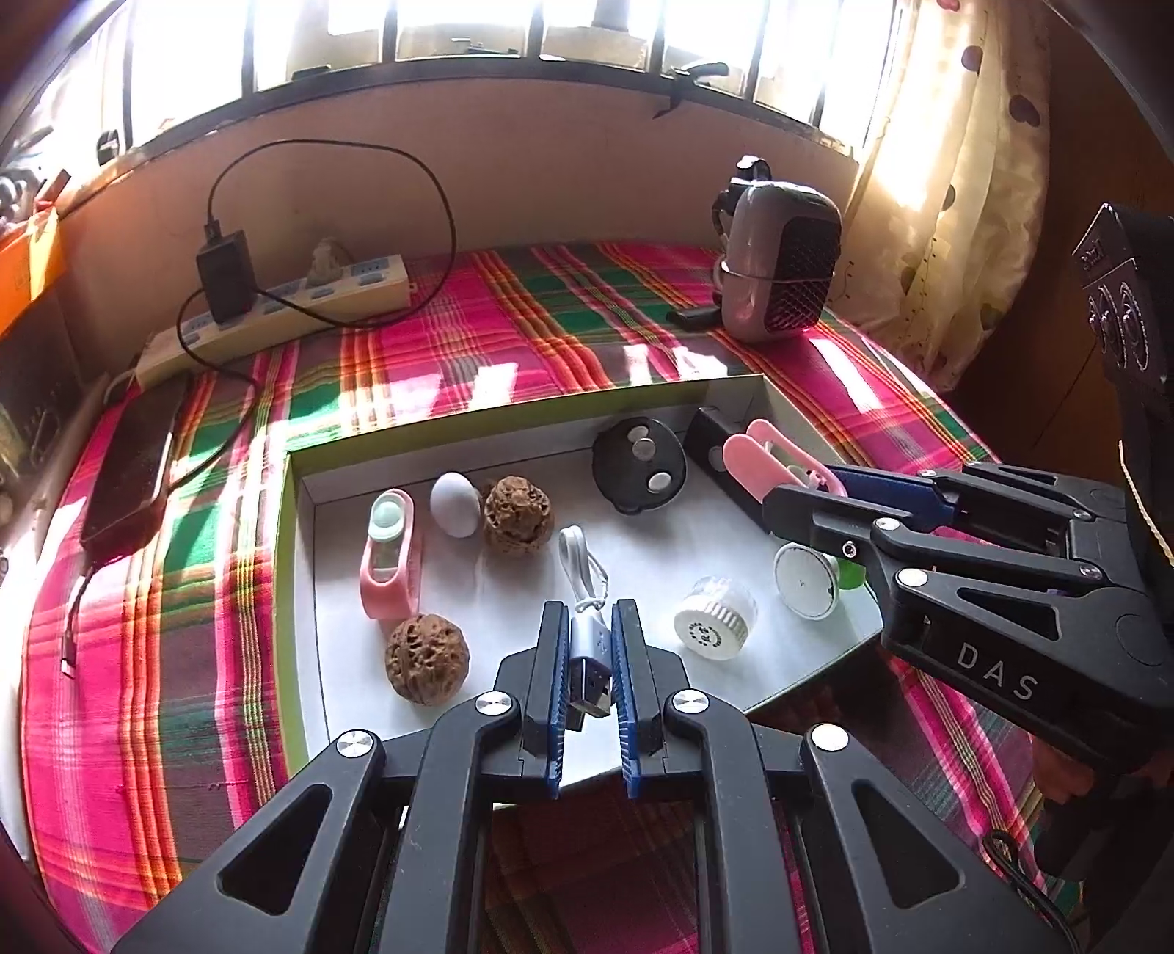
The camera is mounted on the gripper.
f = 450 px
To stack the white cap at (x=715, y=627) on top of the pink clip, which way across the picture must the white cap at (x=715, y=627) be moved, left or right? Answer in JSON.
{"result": "left"}
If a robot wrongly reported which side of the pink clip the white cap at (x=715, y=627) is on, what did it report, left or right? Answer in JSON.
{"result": "left"}
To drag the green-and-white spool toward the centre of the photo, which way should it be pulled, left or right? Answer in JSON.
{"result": "left"}
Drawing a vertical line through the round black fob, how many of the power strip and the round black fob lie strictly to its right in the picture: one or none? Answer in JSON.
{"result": "none"}
